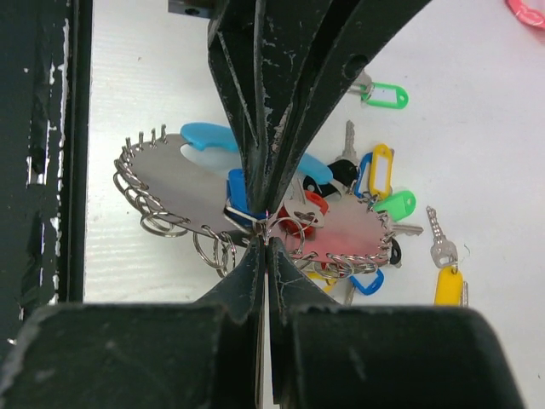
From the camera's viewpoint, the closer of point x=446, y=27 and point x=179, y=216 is point x=179, y=216.
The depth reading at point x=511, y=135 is 33 centimetres.
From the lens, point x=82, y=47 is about 24 centimetres away.
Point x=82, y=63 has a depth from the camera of 23 centimetres.
